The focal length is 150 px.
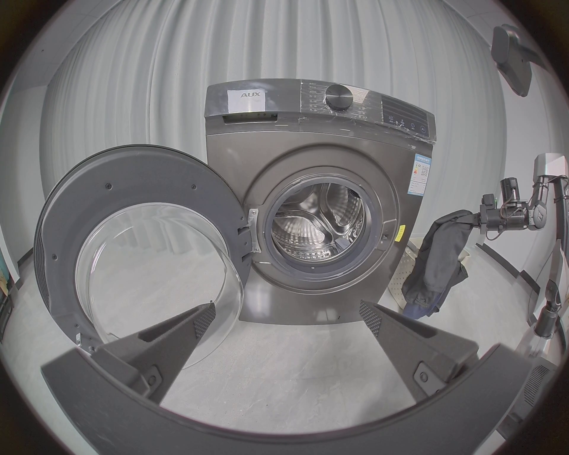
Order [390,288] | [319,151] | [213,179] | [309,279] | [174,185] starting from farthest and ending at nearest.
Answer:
1. [390,288]
2. [309,279]
3. [319,151]
4. [213,179]
5. [174,185]

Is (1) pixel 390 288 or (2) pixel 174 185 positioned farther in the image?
(1) pixel 390 288

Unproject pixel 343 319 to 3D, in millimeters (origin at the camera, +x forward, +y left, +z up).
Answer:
(582, -260, -403)

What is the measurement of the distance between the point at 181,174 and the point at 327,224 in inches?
24.84

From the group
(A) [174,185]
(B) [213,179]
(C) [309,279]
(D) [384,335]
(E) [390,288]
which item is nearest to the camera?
(D) [384,335]

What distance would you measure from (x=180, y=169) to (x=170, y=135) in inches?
31.85

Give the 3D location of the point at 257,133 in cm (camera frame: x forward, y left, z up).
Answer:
(29.6, 5.6, 20.2)

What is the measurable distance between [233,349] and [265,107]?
0.785m

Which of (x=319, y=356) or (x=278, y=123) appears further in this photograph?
(x=319, y=356)

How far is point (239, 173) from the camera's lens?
1.112 ft

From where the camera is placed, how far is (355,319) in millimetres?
586

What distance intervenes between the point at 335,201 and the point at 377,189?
0.317m

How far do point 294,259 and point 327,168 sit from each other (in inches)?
12.35

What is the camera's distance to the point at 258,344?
52.4cm

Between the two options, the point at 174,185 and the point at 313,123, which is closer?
the point at 174,185

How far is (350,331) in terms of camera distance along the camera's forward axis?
57.3 cm

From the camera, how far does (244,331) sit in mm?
574

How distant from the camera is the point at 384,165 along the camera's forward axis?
31.6 cm

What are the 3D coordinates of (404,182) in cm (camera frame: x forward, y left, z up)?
(33.0, -31.5, 11.8)

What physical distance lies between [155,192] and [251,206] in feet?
0.750

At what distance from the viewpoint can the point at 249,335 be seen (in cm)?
55.6

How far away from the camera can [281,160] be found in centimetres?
33.3

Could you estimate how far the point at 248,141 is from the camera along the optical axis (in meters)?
0.305
